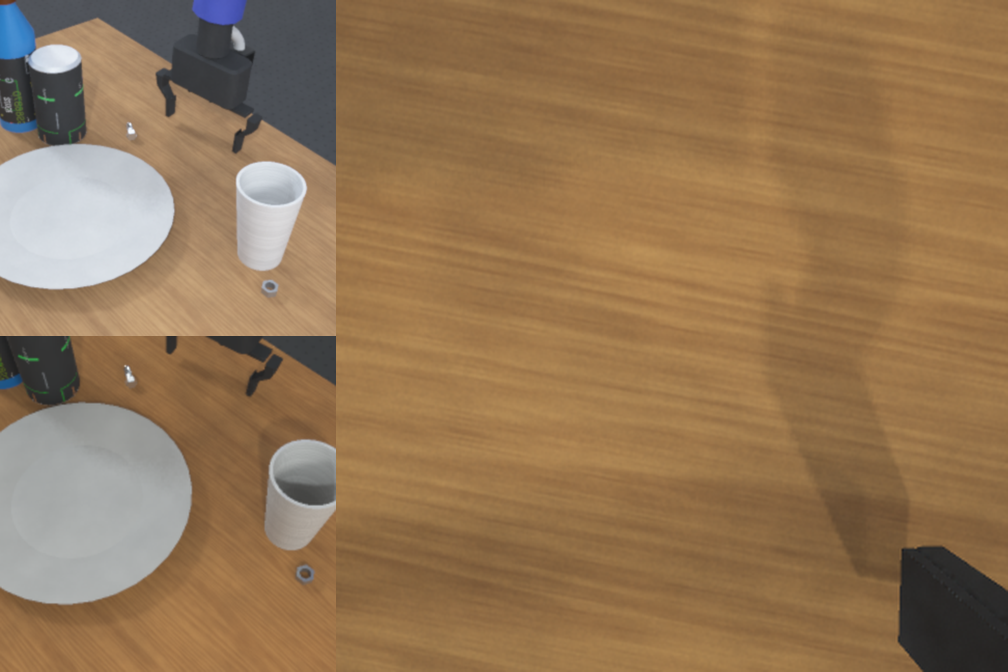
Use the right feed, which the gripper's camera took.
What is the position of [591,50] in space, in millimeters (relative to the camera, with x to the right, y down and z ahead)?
(-12, -41, 94)

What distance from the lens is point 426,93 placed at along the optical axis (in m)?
0.093

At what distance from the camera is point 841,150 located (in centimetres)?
9.8

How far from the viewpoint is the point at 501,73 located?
94 mm

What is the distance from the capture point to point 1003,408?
0.104 metres

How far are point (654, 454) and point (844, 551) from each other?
32 millimetres

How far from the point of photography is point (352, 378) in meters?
0.096

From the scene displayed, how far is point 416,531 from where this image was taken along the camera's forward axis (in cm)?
9.9

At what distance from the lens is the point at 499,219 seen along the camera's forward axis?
0.095m

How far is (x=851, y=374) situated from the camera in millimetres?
102

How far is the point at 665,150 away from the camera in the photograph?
0.316ft

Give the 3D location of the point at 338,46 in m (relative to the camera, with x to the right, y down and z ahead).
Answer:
(-0.048, -0.042, 0.091)

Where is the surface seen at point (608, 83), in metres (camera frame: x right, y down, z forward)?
(-0.009, -0.036, 0.095)

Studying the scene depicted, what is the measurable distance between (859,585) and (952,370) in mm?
35
